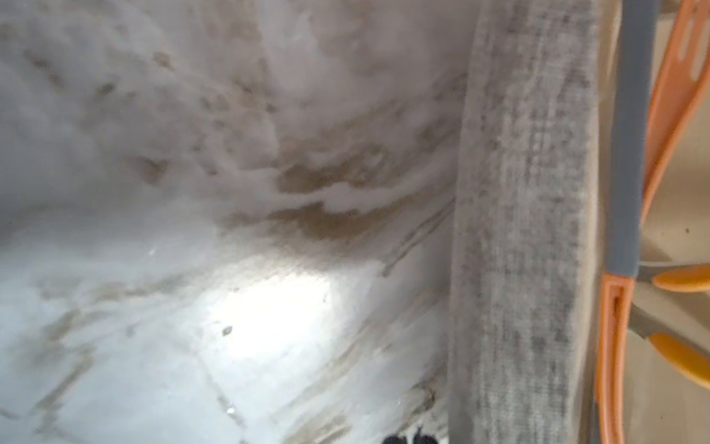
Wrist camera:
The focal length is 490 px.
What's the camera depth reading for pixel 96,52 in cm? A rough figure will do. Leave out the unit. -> 8
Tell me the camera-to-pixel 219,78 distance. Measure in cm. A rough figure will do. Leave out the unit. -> 9
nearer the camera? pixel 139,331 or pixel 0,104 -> pixel 0,104
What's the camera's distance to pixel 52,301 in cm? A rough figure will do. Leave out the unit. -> 10
